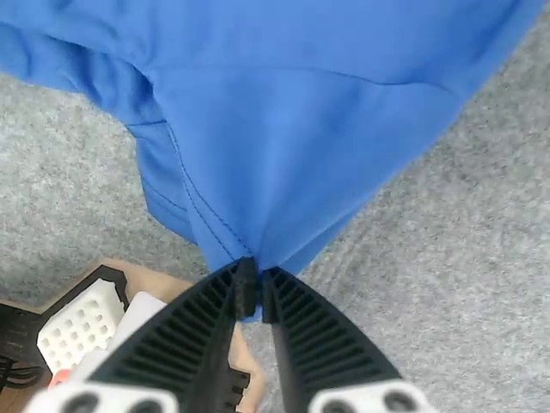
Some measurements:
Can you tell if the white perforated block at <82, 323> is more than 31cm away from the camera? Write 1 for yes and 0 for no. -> 0
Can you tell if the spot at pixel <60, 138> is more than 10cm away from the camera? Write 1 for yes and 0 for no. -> 1
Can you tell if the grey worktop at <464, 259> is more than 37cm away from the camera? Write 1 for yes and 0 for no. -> 0
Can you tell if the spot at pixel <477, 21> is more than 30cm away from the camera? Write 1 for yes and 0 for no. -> 0
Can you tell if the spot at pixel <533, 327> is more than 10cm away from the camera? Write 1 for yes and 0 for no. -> 1
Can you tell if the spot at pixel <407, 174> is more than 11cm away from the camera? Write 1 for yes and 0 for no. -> 1
